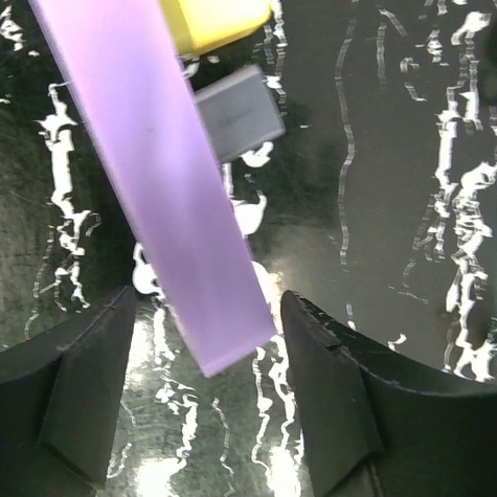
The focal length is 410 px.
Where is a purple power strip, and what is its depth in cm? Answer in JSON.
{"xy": [113, 47], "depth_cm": 11.2}
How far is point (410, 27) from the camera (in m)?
0.193
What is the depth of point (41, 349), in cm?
8.7
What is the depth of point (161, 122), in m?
0.120
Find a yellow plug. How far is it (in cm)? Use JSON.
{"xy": [204, 22], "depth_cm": 13.9}
